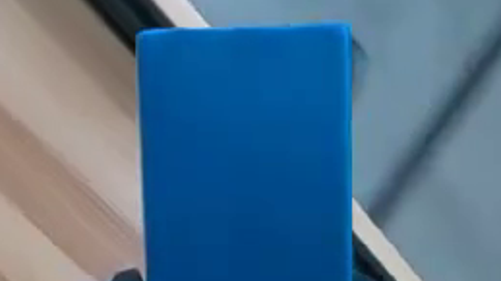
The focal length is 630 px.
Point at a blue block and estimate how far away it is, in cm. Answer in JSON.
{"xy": [246, 86], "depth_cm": 8.4}
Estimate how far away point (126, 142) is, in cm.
32.7
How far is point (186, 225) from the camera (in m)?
0.085
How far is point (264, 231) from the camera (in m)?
0.086
